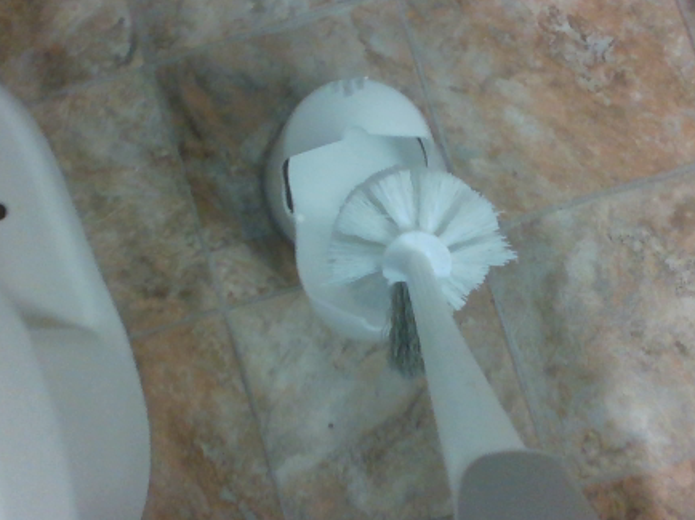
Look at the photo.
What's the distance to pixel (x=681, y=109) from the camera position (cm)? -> 73 cm
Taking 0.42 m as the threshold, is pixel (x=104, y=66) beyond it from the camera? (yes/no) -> yes
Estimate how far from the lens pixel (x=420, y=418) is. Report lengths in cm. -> 73 cm
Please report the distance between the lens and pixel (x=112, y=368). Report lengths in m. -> 0.70 m
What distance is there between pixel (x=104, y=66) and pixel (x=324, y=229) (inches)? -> 10 in
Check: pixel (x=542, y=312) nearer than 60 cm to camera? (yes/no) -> no
